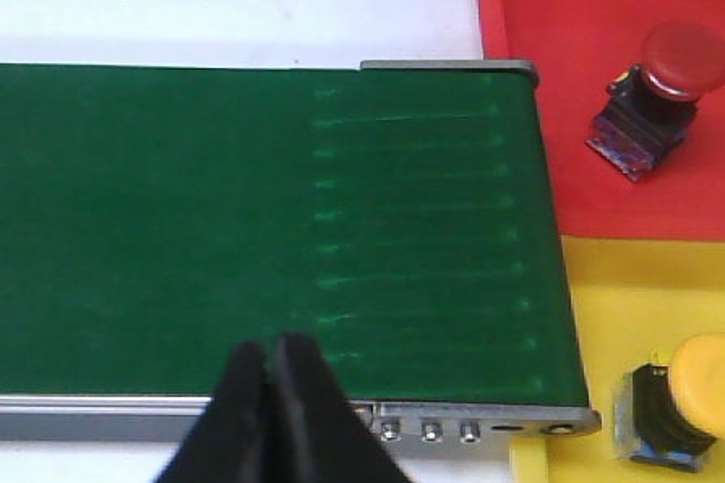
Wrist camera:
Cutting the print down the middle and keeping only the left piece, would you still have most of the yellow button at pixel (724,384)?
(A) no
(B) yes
(A) no
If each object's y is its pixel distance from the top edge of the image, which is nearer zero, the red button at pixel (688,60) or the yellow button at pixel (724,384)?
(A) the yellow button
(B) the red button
(B) the red button
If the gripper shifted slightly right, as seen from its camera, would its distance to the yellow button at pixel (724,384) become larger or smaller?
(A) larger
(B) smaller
(B) smaller
